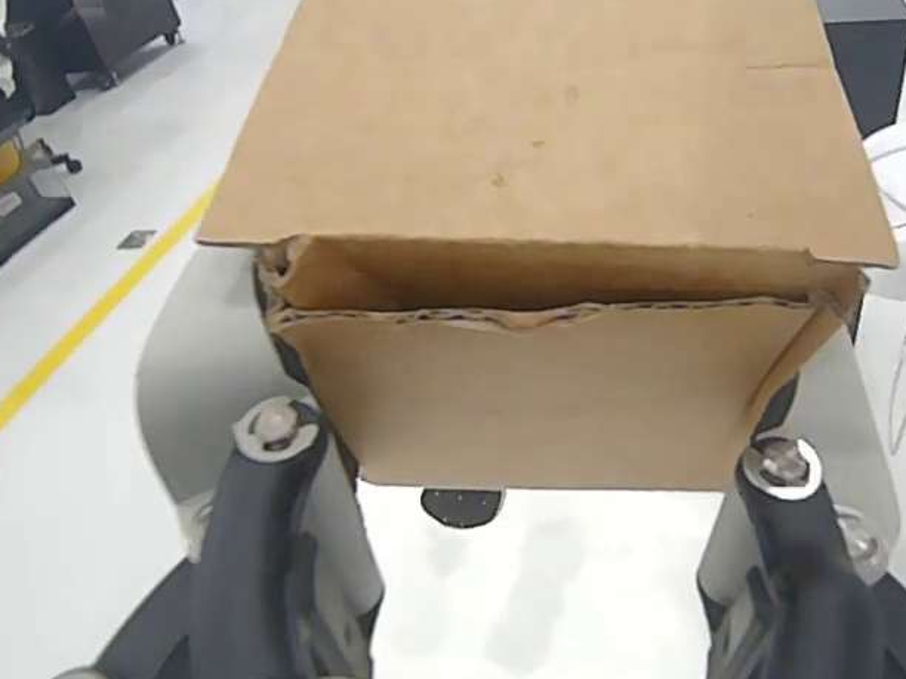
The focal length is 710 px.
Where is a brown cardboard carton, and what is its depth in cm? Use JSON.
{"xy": [552, 190], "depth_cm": 8.4}
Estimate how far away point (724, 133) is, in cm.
8.9
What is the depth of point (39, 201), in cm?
287.4
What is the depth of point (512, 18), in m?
0.103
